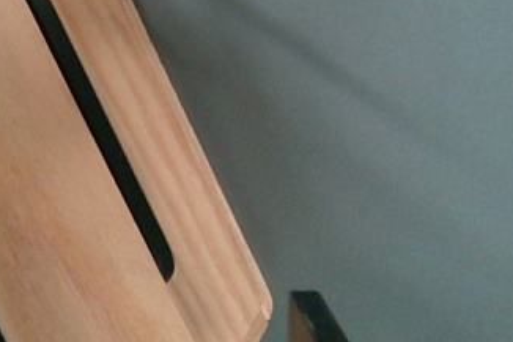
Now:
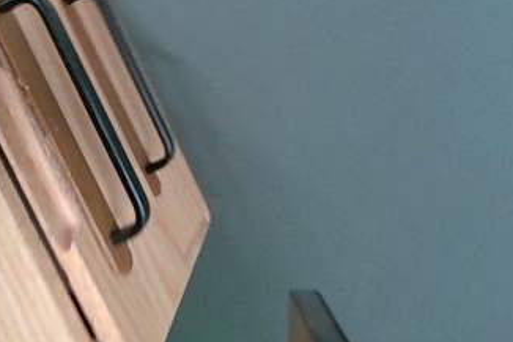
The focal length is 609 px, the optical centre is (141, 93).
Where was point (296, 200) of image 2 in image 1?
[425, 305]
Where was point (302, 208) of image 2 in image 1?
[436, 319]
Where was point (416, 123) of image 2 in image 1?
out of view
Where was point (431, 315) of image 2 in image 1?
out of view
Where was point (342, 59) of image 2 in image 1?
out of view
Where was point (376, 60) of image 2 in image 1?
out of view
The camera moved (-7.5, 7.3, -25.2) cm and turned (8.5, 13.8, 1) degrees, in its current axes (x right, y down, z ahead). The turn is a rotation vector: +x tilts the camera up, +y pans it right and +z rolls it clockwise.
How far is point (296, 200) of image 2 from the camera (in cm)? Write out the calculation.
In image 1: (425, 305)
Lens distortion: small
Corrected for the turn = (425, 305) rotated by (-8.5, -13.8, -1) degrees = (277, 387)
Parallax in y = 387 − 200 = 187 px
Pixels from centre = 387 − 93 = 294 px
Depth = (focal length × move down − pixels from centre × move ahead) / parallax = (609 × 7.3 − 294 × (-25.2)) / 187 = (4445.7 − (-7408.8)) / 187 = 11854.5 / 187 = 63.4 cm
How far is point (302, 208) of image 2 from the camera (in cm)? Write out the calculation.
In image 1: (436, 319)
Lens distortion: small
Corrected for the turn = (436, 319) rotated by (-8.5, -13.8, -1) degrees = (288, 400)
Parallax in y = 400 − 208 = 192 px
Pixels from centre = 400 − 93 = 307 px
Depth = (focal length × move down − pixels from centre × move ahead) / parallax = (609 × 7.3 − 307 × (-25.2)) / 192 = (4445.7 − (-7736.4)) / 192 = 12182.1 / 192 = 63.4 cm
